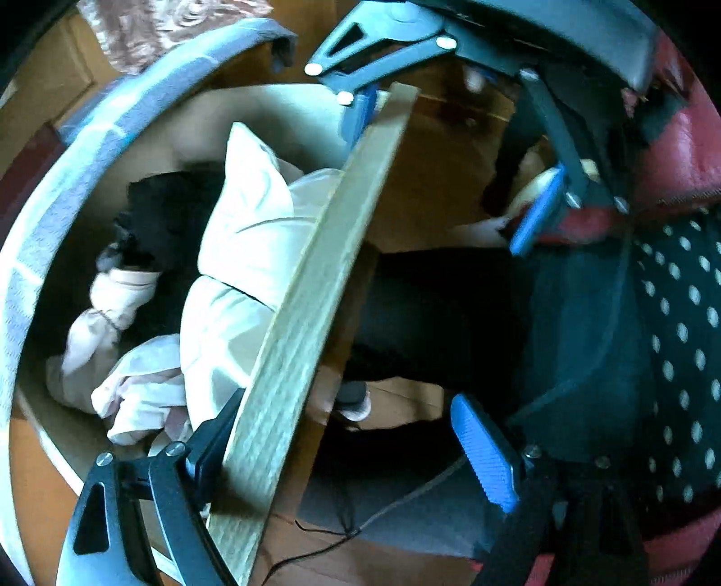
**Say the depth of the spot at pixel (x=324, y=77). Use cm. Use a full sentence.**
Seen from the camera, the spot at pixel (x=324, y=77) lies at a depth of 12.2 cm.

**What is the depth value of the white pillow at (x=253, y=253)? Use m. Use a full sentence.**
The camera sees the white pillow at (x=253, y=253) at a depth of 0.143 m.

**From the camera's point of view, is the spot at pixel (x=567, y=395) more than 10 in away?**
no

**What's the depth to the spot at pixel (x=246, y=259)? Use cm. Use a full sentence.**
From the viewpoint of this photo, the spot at pixel (x=246, y=259) is 14.3 cm away.

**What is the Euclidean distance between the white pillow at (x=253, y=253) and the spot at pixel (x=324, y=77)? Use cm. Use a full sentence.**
The distance of the white pillow at (x=253, y=253) from the spot at pixel (x=324, y=77) is about 11.7 cm.

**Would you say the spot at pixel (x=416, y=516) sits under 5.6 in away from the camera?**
no

